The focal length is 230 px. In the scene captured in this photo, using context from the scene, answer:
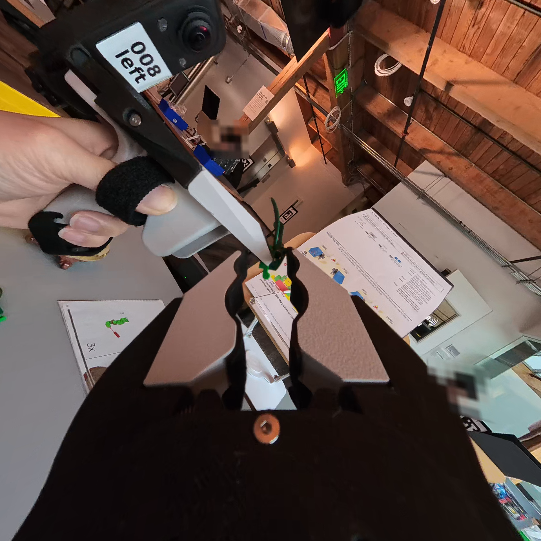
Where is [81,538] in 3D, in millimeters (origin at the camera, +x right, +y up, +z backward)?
(-31, -44, -37)

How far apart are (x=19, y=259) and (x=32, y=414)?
21.8cm

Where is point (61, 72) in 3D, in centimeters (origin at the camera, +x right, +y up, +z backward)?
(-12.5, 11.8, -13.5)

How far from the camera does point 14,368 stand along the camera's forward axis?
244mm

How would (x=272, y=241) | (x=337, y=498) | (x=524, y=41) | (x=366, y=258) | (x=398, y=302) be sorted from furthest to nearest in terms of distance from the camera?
1. (x=272, y=241)
2. (x=524, y=41)
3. (x=366, y=258)
4. (x=398, y=302)
5. (x=337, y=498)

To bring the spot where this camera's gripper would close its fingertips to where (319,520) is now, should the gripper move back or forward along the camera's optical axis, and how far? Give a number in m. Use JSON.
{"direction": "back", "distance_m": 0.115}

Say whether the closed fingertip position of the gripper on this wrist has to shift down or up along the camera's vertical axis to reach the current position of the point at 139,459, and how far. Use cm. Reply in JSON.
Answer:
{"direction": "down", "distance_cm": 5.1}

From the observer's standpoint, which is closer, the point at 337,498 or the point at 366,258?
the point at 337,498

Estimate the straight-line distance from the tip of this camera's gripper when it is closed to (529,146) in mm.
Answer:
3499

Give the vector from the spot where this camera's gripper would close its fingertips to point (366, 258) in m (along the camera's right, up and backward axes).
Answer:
(0.221, 0.014, -0.366)

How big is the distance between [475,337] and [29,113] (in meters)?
5.234

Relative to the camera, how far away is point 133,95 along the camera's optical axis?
0.381 ft

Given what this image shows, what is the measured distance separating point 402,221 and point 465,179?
1045mm

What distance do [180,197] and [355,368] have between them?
12.5cm

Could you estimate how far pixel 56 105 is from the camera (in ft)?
0.509

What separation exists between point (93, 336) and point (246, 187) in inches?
127.41

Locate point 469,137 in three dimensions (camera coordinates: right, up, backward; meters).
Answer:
(2.722, 1.818, -3.113)

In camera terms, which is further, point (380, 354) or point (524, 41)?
point (524, 41)

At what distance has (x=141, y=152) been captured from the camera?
13.0cm

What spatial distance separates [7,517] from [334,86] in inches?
187.20

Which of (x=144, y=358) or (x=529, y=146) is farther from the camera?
(x=529, y=146)

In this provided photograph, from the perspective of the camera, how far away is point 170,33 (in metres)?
0.143

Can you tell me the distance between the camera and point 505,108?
7.396 feet

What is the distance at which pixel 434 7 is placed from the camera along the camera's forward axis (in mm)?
2326

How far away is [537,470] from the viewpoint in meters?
1.102

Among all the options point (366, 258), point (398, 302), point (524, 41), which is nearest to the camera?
point (398, 302)

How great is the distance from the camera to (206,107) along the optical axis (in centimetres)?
223.5
